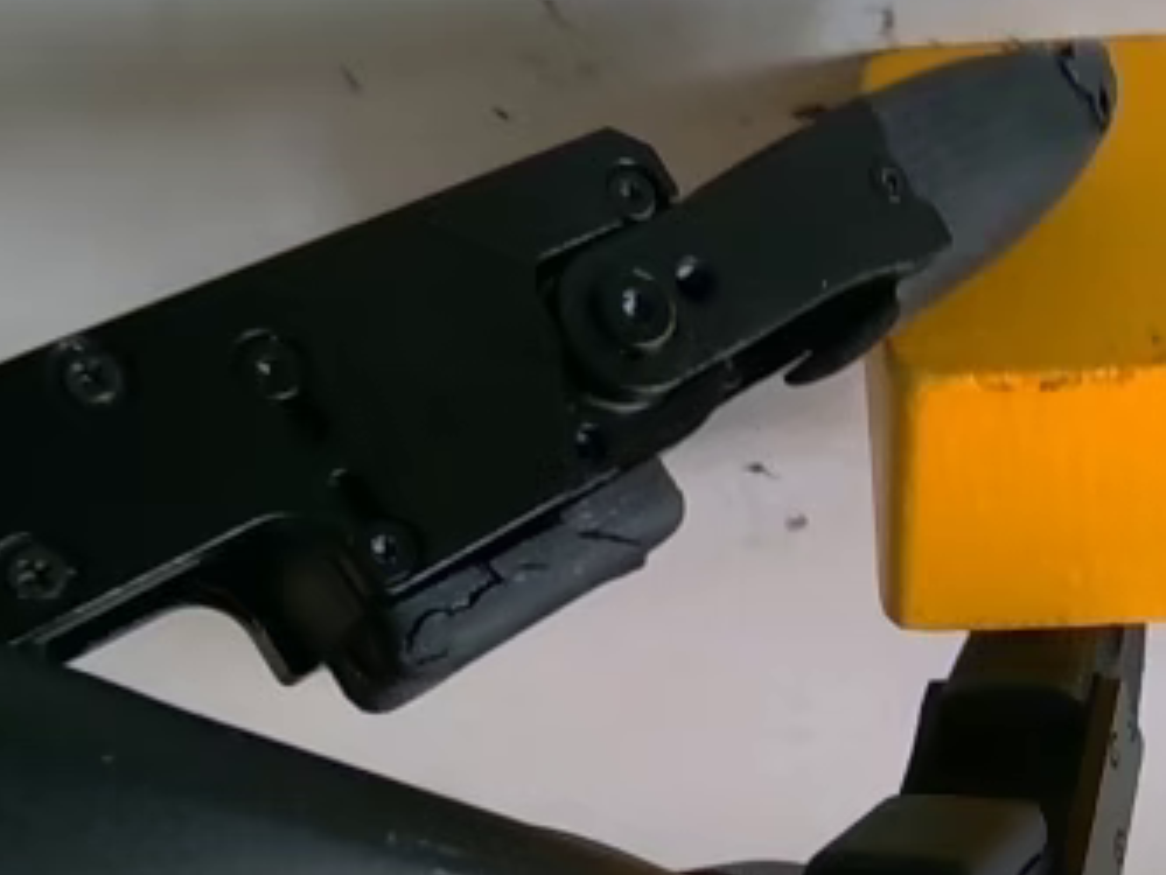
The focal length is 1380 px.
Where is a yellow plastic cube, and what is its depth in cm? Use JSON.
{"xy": [1129, 341], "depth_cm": 12.8}
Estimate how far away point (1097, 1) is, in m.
0.147
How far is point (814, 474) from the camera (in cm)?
23.5
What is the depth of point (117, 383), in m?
0.075
